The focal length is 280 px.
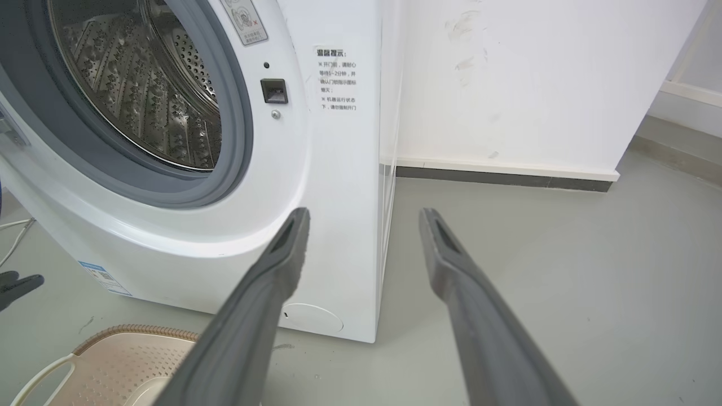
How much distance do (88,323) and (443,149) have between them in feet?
3.341

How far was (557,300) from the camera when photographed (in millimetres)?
588

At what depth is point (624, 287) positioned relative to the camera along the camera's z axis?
0.601 metres

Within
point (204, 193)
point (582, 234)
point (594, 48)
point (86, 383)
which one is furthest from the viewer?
point (582, 234)

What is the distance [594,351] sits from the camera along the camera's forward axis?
50.3cm

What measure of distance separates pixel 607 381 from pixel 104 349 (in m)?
0.848

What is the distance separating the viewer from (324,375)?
50.0cm

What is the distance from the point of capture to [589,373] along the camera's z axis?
1.555 ft

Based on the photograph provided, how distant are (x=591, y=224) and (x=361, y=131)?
83.3 cm

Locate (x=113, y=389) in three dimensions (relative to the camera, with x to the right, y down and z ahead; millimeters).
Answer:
(-411, 320, 437)

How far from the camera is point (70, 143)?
36.3cm

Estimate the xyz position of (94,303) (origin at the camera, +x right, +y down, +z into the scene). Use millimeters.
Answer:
(-623, 247, 626)

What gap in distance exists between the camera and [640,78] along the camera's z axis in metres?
0.650

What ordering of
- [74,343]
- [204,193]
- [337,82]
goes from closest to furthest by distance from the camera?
[337,82]
[204,193]
[74,343]

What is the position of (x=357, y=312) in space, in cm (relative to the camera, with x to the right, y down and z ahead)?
(-0.1, 18.4, 44.8)

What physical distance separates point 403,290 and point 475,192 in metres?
0.440

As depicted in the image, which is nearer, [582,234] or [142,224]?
[142,224]

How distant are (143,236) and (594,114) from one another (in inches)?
41.90

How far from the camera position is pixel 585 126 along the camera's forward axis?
74.9 centimetres

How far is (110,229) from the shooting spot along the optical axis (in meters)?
0.432

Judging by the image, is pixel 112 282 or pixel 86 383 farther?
pixel 112 282

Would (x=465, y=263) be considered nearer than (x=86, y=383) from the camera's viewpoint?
Yes

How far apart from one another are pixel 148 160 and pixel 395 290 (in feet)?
1.761
